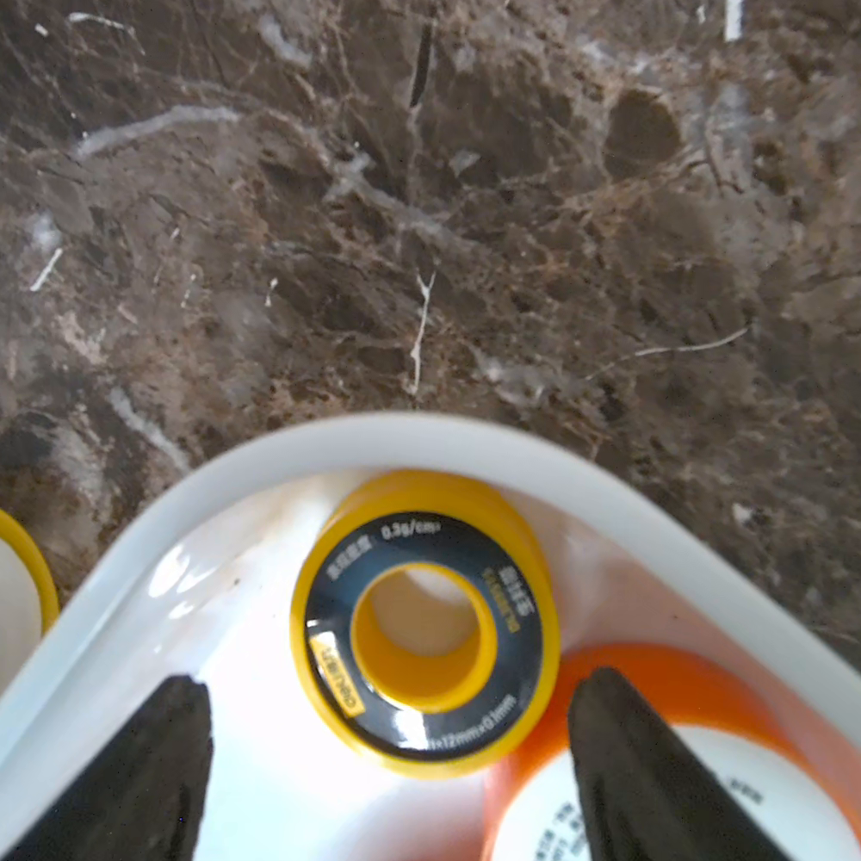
[request] Needed: the hand-frame displacement taking the fingertips to the black-ringed yellow spool located at (x=435, y=710).
[reply] 0.8 centimetres right, 2.1 centimetres down and 1.3 centimetres forward.
[request] How far sideways, vertically and forward or back is the orange-rimmed roll located at (x=722, y=721) from the tool tip?
[reply] 5.9 centimetres right, 1.0 centimetres down and 0.4 centimetres forward.
